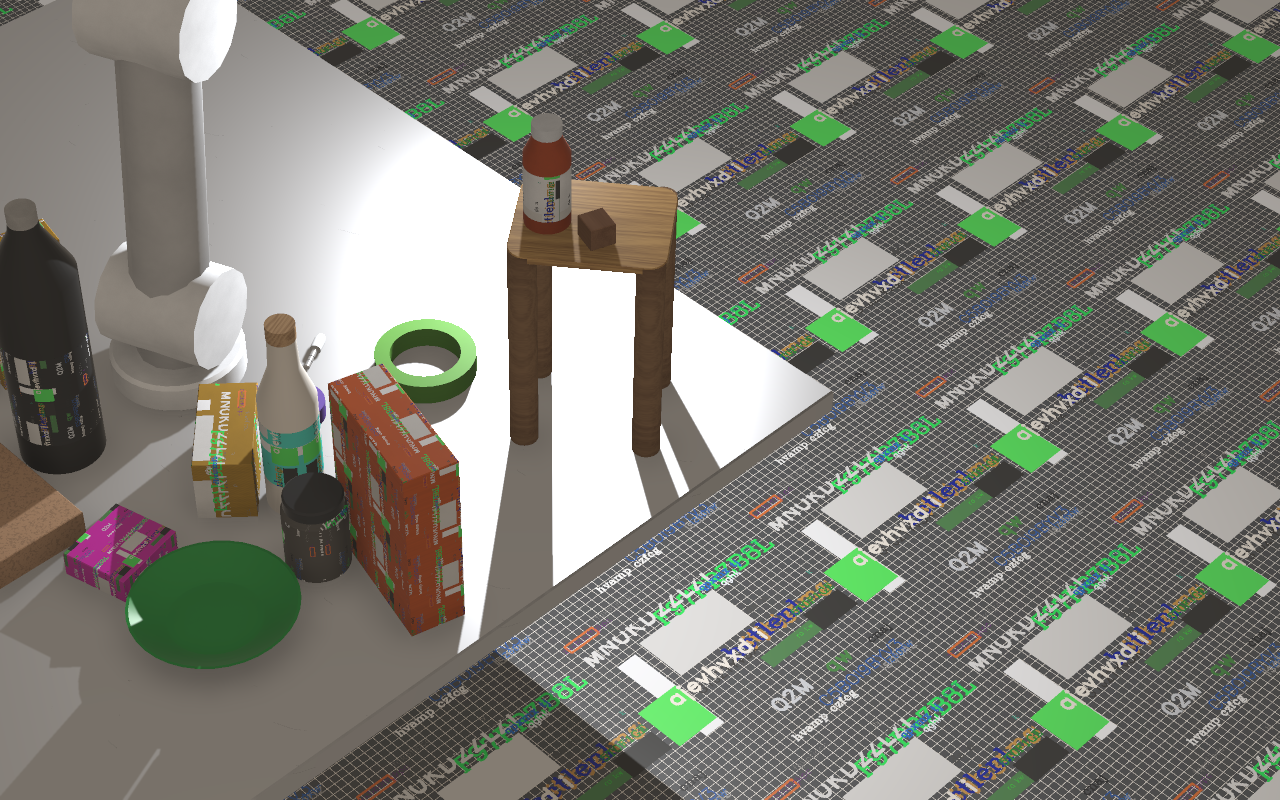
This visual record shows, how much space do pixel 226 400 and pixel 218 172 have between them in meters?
0.481

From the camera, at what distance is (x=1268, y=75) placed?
4.335 meters

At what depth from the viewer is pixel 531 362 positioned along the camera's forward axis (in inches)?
101.90

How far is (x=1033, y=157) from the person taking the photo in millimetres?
4153

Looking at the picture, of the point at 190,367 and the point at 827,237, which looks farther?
the point at 827,237

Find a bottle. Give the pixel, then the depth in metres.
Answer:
[46,348], 2.504 metres

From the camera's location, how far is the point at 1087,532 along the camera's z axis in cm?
352.9

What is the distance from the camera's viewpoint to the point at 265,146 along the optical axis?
3030 millimetres

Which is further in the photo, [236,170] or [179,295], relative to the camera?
[236,170]

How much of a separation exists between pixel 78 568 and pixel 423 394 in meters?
0.413

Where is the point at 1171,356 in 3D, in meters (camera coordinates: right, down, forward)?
(0.788, -0.064, 3.802)

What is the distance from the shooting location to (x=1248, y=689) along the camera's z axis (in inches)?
130.92

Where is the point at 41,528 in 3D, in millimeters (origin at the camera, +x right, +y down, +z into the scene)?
(-586, 126, 2513)

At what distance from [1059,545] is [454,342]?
1113 mm

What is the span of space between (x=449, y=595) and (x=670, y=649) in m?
0.937

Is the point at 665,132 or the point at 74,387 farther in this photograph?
the point at 665,132

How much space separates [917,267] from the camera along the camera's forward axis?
3942 millimetres

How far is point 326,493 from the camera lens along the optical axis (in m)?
2.468

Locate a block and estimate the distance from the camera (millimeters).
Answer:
(596, 229), 2488 millimeters
